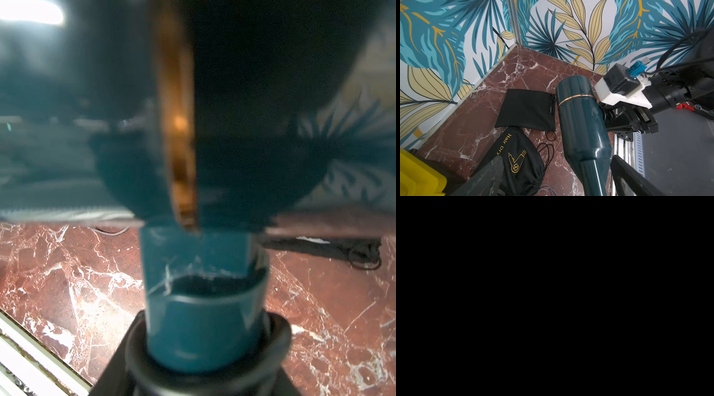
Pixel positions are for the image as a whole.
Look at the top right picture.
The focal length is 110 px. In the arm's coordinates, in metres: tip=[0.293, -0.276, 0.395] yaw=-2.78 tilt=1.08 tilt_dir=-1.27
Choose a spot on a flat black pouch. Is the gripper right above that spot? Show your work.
Flat black pouch: pixel (527, 108)
Where the gripper would land: (545, 173)
Offset right in the picture: about -0.092 m
Offset up in the picture: about 0.237 m
Picture right, in the arm's axes = (cos(yaw), sin(yaw)) = (cos(-2.78), sin(-2.78)) = (-0.935, -0.354)
Picture up, in the arm's axes = (-sin(yaw), cos(yaw)) = (0.354, -0.935)
Move = offset right * picture right + offset up * picture up = -0.092 * (-0.935, -0.354) + 0.237 * (0.354, -0.935) = (0.170, -0.189) m
Goal = tip + move = (0.293, -0.276) + (0.170, -0.189) = (0.463, -0.465) m
Length of the move = sqrt(0.170^2 + (-0.189)^2) = 0.254 m
Lined up (within 0.02 m)? 0.254 >= 0.02, so no
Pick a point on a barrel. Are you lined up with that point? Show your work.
Barrel: pixel (580, 122)
Where the gripper would land: (545, 173)
Offset right in the picture: about 0.034 m
Offset up in the picture: about 0.045 m
Picture right, in the arm's axes = (cos(yaw), sin(yaw)) = (cos(-2.78), sin(-2.78)) = (-0.935, -0.354)
Picture up, in the arm's axes = (-sin(yaw), cos(yaw)) = (0.354, -0.935)
Move = offset right * picture right + offset up * picture up = 0.034 * (-0.935, -0.354) + 0.045 * (0.354, -0.935) = (-0.016, -0.054) m
Goal = tip + move = (0.293, -0.276) + (-0.016, -0.054) = (0.277, -0.330) m
Length of the move = sqrt((-0.016)^2 + (-0.054)^2) = 0.056 m
Lined up (within 0.02 m)? 0.056 >= 0.02, so no
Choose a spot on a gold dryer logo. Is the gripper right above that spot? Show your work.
Gold dryer logo: pixel (517, 162)
Where the gripper would land: (545, 173)
Offset right in the picture: about -0.095 m
Offset up in the picture: about 0.029 m
Picture right, in the arm's axes = (cos(yaw), sin(yaw)) = (cos(-2.78), sin(-2.78)) = (-0.935, -0.354)
Picture up, in the arm's axes = (-sin(yaw), cos(yaw)) = (0.354, -0.935)
Move = offset right * picture right + offset up * picture up = -0.095 * (-0.935, -0.354) + 0.029 * (0.354, -0.935) = (0.099, 0.007) m
Goal = tip + move = (0.293, -0.276) + (0.099, 0.007) = (0.392, -0.269) m
Length of the move = sqrt(0.099^2 + 0.007^2) = 0.099 m
Lined up (within 0.02 m)? 0.099 >= 0.02, so no
